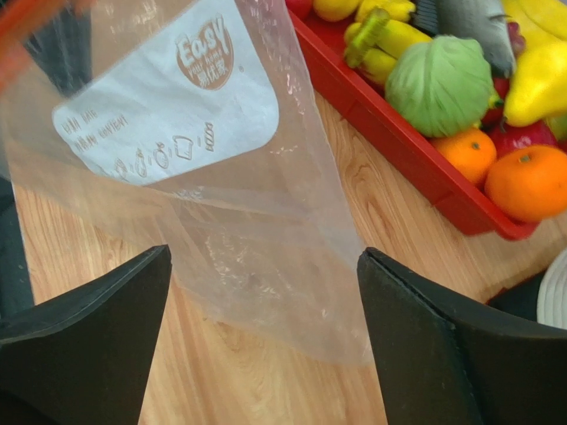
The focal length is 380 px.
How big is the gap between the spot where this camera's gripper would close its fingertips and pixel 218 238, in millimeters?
248

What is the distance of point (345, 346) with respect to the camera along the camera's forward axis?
15.39 inches

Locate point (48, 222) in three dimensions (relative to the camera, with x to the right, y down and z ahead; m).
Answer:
(-0.233, 0.010, 0.364)

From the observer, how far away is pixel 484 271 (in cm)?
44.7

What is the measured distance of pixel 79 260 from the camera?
0.360m

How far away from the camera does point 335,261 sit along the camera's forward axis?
41.0cm

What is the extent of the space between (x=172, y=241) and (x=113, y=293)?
296 millimetres

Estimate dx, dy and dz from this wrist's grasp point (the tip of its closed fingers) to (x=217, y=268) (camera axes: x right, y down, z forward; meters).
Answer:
(-0.059, 0.040, 0.236)

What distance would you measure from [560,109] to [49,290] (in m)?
0.531

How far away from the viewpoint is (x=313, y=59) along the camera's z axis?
0.413 metres

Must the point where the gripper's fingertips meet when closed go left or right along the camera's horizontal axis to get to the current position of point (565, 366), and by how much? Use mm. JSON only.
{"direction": "right", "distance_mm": 44}

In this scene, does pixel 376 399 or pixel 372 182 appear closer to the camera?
pixel 376 399

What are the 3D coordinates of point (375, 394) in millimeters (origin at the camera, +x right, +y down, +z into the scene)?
(91, 181, 384)

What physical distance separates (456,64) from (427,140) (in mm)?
83

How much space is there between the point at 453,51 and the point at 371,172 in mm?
150

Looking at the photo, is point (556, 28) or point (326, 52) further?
point (556, 28)

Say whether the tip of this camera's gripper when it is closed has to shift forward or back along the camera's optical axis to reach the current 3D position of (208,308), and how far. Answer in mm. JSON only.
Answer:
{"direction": "forward", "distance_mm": 224}

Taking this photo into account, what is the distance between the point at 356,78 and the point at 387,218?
15.8 centimetres

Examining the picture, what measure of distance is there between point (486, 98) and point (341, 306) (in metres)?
0.245

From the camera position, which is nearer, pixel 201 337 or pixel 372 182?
pixel 201 337

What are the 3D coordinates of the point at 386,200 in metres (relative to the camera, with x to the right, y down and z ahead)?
(0.119, -0.014, 0.447)

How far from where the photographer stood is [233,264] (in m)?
0.389

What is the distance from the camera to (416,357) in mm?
96

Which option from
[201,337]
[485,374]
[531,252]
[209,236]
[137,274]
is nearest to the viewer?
[485,374]

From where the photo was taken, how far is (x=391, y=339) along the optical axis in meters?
0.114

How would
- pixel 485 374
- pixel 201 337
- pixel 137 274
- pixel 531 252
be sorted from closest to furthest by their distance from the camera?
pixel 485 374, pixel 137 274, pixel 201 337, pixel 531 252

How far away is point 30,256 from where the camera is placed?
35.1cm
